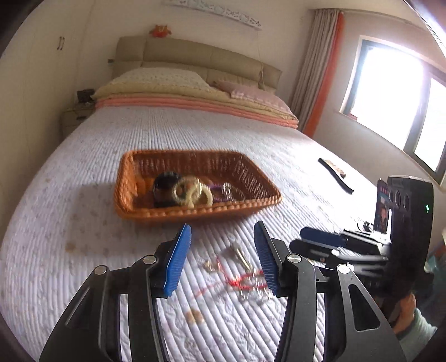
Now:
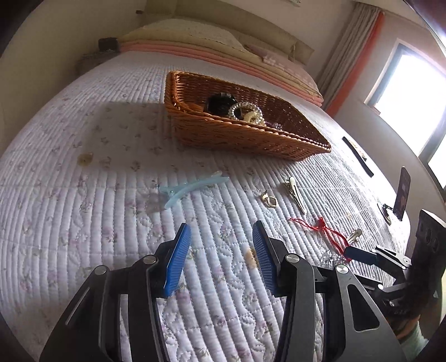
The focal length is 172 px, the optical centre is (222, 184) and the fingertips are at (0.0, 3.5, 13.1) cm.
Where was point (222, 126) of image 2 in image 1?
[159, 218]
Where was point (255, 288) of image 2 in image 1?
[195, 337]
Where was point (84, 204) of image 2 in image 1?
[75, 281]
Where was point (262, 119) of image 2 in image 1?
[203, 189]
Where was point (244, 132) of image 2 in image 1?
[180, 217]
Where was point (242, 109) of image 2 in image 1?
[185, 185]
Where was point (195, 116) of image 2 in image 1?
[135, 214]
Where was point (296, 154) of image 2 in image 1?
[245, 212]
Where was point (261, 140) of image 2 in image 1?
[200, 216]
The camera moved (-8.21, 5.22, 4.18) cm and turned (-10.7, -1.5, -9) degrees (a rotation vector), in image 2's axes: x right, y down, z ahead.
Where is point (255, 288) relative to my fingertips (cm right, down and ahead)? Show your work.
Match in image 1: (195, 337)
Lens distortion: too large to triangulate
Depth ≈ 12.7 cm
Right of the camera ≈ 2.8 cm
Down from the camera ≈ 9.0 cm
Offset = (right, down, depth) - fingertips = (2.8, 9.0, 12.7) - (0.0, 3.5, 13.1) = (2.8, 5.5, -0.4) cm
Between the fingers? no
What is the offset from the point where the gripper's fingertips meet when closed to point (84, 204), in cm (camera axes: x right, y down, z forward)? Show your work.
Match in image 1: (75, 281)
Lens distortion: too large to triangulate
Depth ≈ 11.8 cm
Right of the camera ≈ -12.7 cm
Down from the camera ≈ 1.8 cm
Offset = (right, down, depth) - fingertips = (-12.7, 1.8, 11.8) - (0.0, 3.5, 13.1) = (-12.7, -1.7, -1.3) cm
Between the fingers? no
